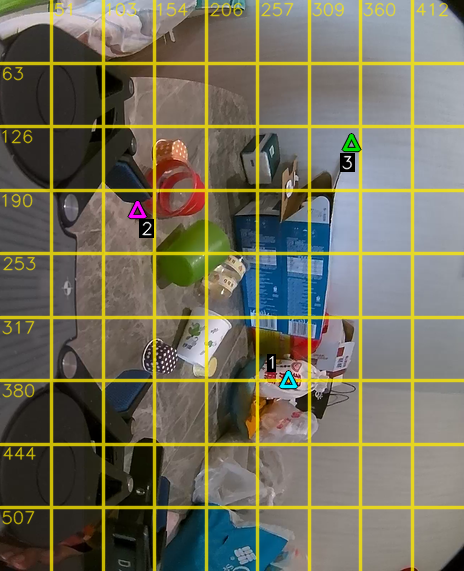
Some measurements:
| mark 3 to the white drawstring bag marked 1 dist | 615 millimetres |
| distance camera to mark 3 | 539 millimetres |
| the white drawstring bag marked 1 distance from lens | 591 millimetres |
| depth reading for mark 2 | 298 millimetres |
